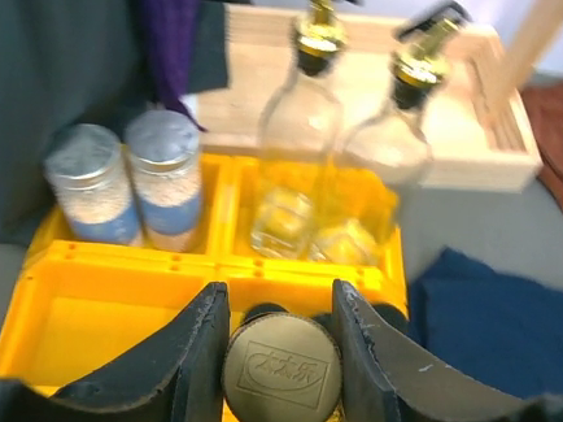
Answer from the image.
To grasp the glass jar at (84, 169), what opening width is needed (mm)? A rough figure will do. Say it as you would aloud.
fifty-seven millimetres
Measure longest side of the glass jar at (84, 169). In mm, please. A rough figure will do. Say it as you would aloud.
one hundred two millimetres
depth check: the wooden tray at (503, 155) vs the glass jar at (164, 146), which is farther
the wooden tray
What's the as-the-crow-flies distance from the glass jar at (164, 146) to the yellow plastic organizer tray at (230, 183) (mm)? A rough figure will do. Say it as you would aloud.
ninety-three millimetres
